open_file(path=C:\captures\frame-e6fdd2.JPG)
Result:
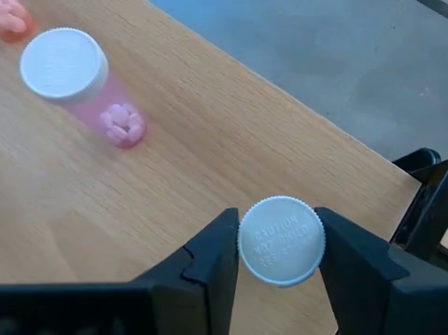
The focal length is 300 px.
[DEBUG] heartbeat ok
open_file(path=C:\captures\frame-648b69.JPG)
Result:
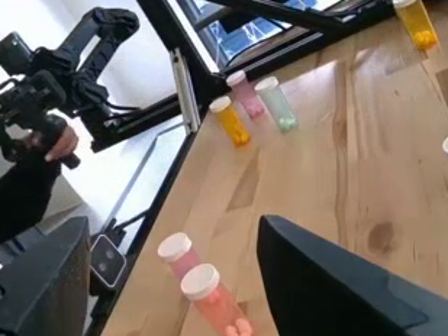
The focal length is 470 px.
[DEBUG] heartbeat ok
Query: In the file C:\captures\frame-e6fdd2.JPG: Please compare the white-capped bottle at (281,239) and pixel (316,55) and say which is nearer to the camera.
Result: white-capped bottle at (281,239)
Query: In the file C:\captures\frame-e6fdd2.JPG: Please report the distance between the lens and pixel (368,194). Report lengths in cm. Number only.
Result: 15.6
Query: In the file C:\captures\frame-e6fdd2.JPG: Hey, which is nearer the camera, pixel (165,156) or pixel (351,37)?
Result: pixel (165,156)
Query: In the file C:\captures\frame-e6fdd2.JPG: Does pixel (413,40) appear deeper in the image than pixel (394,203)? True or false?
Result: True
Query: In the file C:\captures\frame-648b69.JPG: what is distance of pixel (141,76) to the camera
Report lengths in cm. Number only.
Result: 352.5
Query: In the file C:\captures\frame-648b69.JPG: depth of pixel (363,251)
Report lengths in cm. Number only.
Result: 35.6
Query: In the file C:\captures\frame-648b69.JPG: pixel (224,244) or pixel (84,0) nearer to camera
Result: pixel (224,244)
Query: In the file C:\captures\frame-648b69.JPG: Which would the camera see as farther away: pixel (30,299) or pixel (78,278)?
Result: pixel (78,278)
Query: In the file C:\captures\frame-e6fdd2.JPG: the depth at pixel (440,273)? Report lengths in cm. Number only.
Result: 5.8
